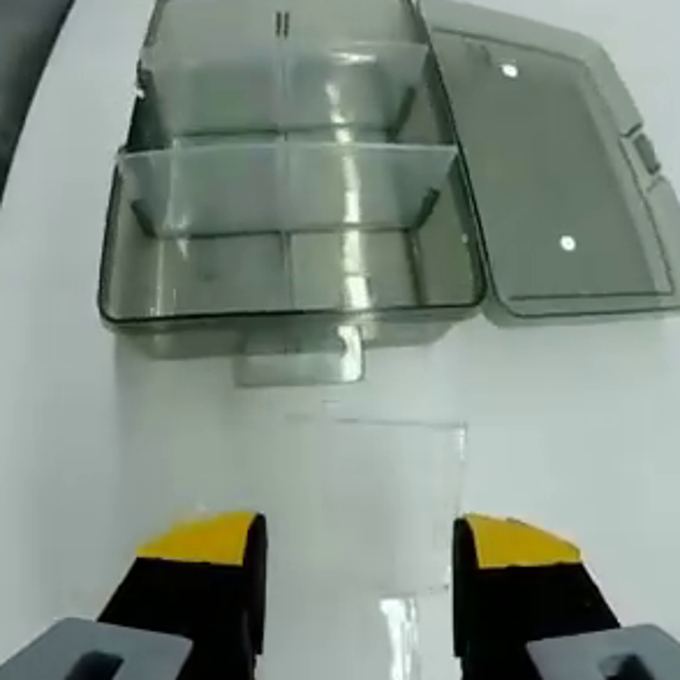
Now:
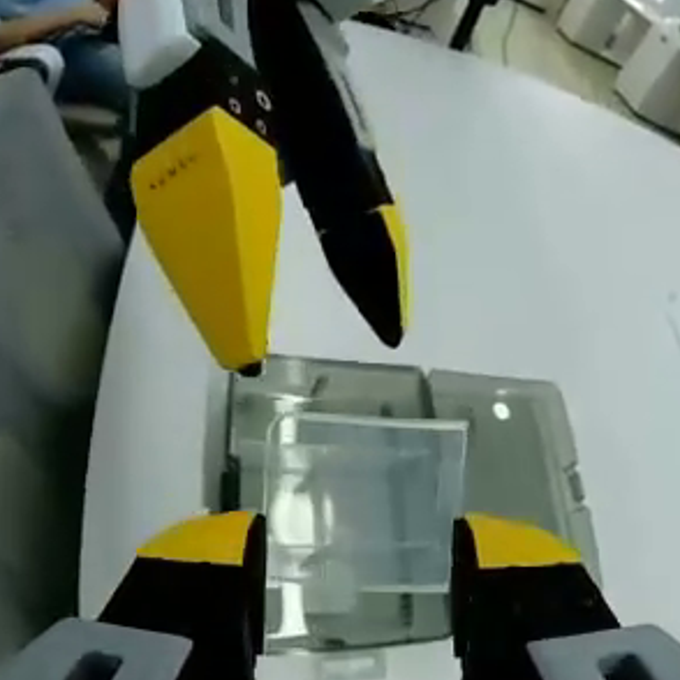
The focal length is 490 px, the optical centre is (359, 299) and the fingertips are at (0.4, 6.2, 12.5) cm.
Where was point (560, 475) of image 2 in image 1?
[622, 140]
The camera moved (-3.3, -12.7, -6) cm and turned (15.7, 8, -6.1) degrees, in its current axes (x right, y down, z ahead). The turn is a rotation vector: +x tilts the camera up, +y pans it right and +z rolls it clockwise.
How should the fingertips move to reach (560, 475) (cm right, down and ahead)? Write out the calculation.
Match in image 1: (622, 140)
Lens distortion: too large to triangulate
Estimated depth ≈ 30.4 cm
Right of the camera ≈ 13.9 cm
Down from the camera ≈ 12.2 cm
From the fingertips = (right, down, depth) - fingertips = (13.9, 12.2, 30.4) - (0.4, 6.2, 12.5) = (13.5, 6.0, 17.9) cm
If I closed now, would that point be between the fingertips? no
